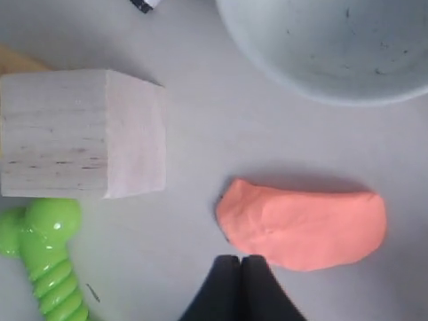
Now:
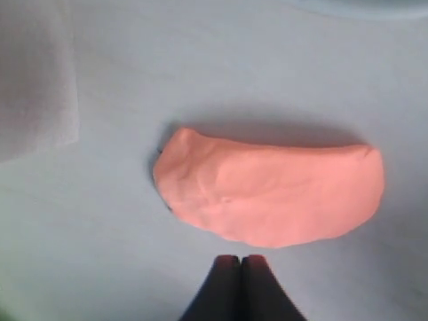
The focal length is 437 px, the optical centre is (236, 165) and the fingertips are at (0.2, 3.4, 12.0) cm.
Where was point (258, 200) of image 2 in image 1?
[292, 232]
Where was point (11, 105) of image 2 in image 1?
[128, 161]
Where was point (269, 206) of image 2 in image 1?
[300, 236]
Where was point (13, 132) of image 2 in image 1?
[128, 178]
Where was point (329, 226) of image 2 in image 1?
[346, 254]
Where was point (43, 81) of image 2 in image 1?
[146, 146]
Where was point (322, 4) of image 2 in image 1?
[324, 96]
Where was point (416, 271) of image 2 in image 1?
[416, 293]
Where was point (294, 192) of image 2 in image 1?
[318, 226]
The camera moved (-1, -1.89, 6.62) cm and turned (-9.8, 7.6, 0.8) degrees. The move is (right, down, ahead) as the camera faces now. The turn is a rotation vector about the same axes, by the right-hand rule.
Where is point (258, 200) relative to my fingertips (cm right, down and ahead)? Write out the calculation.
In image 1: (292, 232)
Lens distortion: small
With the camera's turn undone = (292, 232) rotated by (9.8, -7.6, -0.8) degrees = (234, 156)
Shift in y = 156 − 200 = -44 px
Pixels from centre = 156 − 165 = -9 px
Depth = (focal length × move down − pixels from centre × move ahead) / shift = (437 × (-1.89) − (-9) × 6.62) / (-44) = (-825.93 − (-59.58)) / (-44) = -766.35 / (-44) = 17.4 cm
Right of the camera = (x − centre x) × depth / focal length = (258 − 236) × 17.4 / 437 = 0.9 cm
Down from the camera = (y − centre y) × depth / focal length = (200 − 165) × 17.4 / 437 = 1.4 cm
Offset = (right, down, depth) − fingertips = (0.9, 1.4, 17.4) − (0.2, 3.4, 12.0) = (0.7, -2.0, 5.4) cm
Between the fingers? no
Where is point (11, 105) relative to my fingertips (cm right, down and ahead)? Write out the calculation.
In image 1: (128, 161)
Lens distortion: small
With the camera's turn undone = (128, 161) rotated by (9.8, -7.6, -0.8) degrees = (61, 85)
Shift in x = 61 − 11 = 50 px
Pixels from centre = 61 − 236 = -175 px
Depth = (focal length × move right − pixels from centre × move ahead) / shift = (437 × (-1) − (-175) × 6.62) / 50 = (-437 − (-1158.5)) / 50 = 721.5 / 50 = 14.4 cm
Right of the camera = (x − centre x) × depth / focal length = (11 − 236) × 14.4 / 437 = -7.4 cm
Down from the camera = (y − centre y) × depth / focal length = (105 − 165) × 14.4 / 437 = -2.0 cm
Offset = (right, down, depth) − fingertips = (-7.4, -2.0, 14.4) − (0.2, 3.4, 12.0) = (-7.6, -5.4, 2.4) cm
Between the fingers? no
